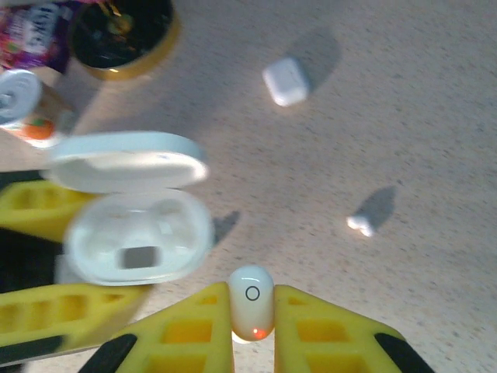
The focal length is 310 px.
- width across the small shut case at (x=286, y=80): 4.8 centimeters
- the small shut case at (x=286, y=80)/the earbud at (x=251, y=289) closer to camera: the earbud
